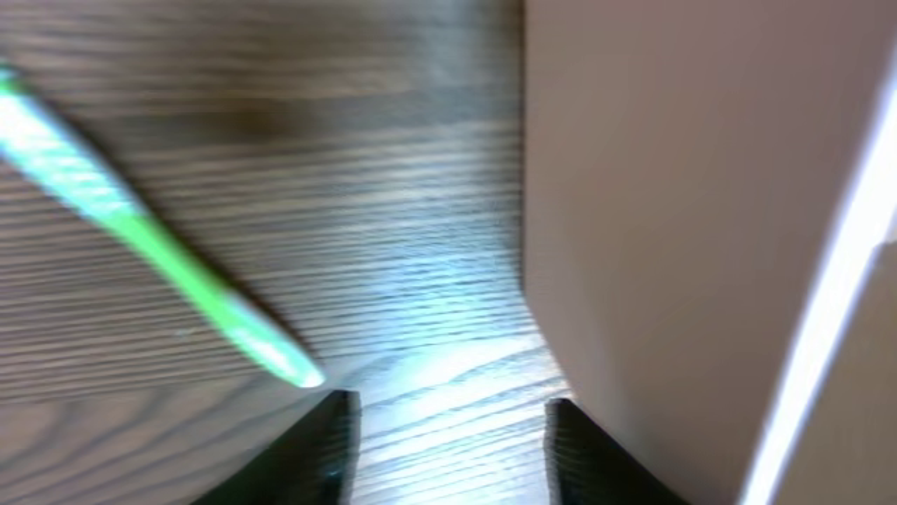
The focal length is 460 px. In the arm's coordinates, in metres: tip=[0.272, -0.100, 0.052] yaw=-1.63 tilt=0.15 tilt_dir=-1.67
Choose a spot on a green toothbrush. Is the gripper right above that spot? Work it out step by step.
Green toothbrush: pixel (42, 146)
Where the gripper would land: (418, 270)
Gap right in the image ≈ -0.091 m
Gap up in the image ≈ 0.047 m
Image right, in the arm's axes = (cos(yaw), sin(yaw)) = (cos(-1.63), sin(-1.63)) = (-0.059, -0.998)
Image up, in the arm's axes = (-sin(yaw), cos(yaw)) = (0.998, -0.059)
Move = gap right × image right + gap up × image up = -0.091 × (-0.059, -0.998) + 0.047 × (0.998, -0.059) = (0.052, 0.088) m
New position = tip + move = (0.272, -0.100) + (0.052, 0.088) = (0.324, -0.012) m
Distance to move = √(0.052² + 0.088²) = 0.102 m
Lined up (within 0.02 m)? 0.102 ≥ 0.02, so no
